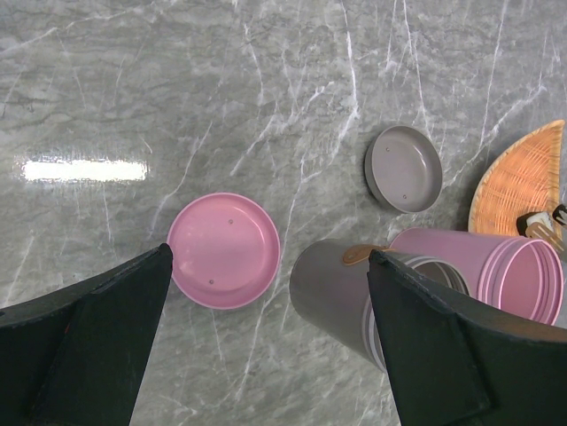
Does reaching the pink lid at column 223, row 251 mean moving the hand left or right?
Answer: left
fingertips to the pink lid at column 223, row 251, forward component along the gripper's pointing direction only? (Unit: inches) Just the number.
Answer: 4.5
